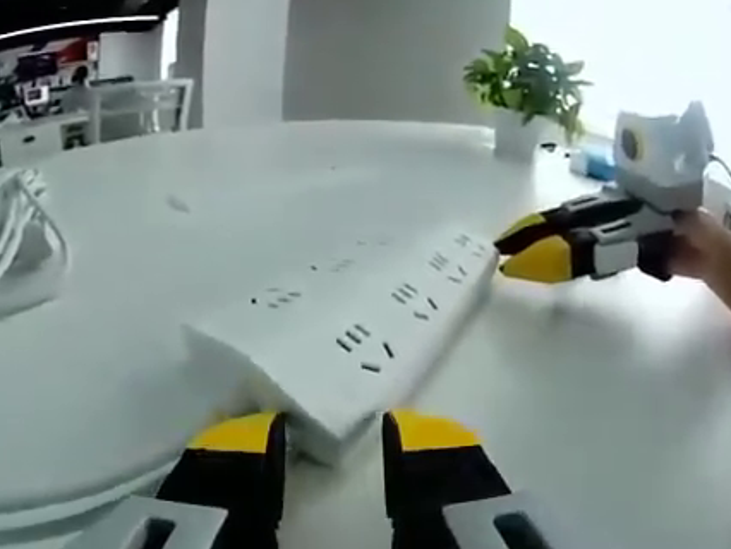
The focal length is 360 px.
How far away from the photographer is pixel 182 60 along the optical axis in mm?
2181

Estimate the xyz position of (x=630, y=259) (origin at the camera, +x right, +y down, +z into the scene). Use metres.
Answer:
(0.193, -0.006, 0.212)

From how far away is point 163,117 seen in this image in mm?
1215

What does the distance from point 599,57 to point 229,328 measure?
2.397 meters

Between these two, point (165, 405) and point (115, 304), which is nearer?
point (165, 405)

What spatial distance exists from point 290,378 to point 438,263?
0.402ft

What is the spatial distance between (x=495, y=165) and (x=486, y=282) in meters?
0.529

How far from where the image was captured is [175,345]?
162 millimetres

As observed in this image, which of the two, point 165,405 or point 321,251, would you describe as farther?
point 321,251

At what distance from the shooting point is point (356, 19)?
2.678 m

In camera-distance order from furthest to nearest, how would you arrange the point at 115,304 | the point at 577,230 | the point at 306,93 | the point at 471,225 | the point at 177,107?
1. the point at 306,93
2. the point at 177,107
3. the point at 471,225
4. the point at 577,230
5. the point at 115,304

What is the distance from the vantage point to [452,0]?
2.065 meters

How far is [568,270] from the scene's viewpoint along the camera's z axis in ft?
0.709

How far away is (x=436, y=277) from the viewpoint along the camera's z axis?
0.200m

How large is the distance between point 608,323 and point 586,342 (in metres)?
0.047

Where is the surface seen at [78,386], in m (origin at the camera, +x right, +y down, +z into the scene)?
(-0.129, 0.056, 0.122)

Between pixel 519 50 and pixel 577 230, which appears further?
pixel 519 50

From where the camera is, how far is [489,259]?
0.250 meters

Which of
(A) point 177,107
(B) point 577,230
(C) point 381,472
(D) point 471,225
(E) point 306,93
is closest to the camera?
(C) point 381,472

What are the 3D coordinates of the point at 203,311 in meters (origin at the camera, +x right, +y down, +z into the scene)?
(-0.089, 0.022, 0.188)

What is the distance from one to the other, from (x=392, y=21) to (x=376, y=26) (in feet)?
0.561

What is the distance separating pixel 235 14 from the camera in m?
2.029

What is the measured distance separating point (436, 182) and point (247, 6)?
2.625 meters
